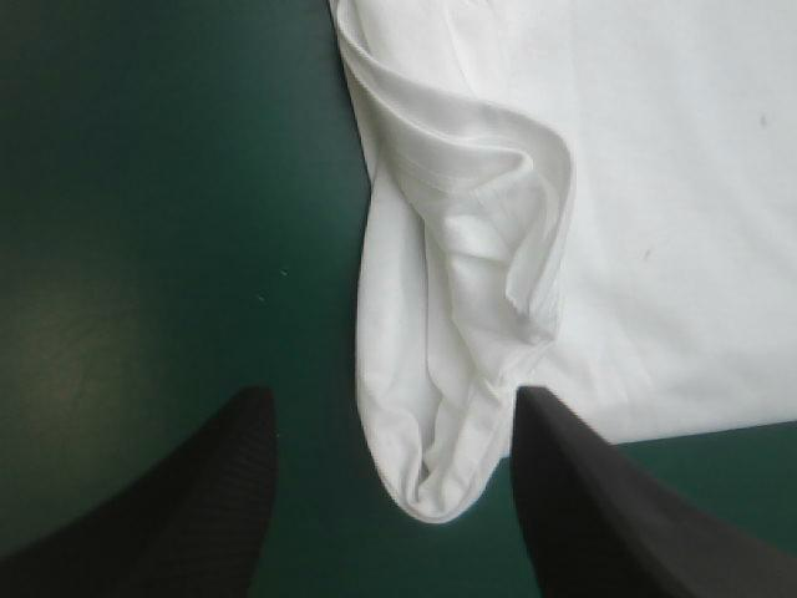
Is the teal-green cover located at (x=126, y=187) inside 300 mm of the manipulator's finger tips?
Yes.
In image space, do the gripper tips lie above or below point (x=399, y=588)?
Above.
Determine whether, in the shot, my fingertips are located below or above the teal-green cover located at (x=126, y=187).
Below.
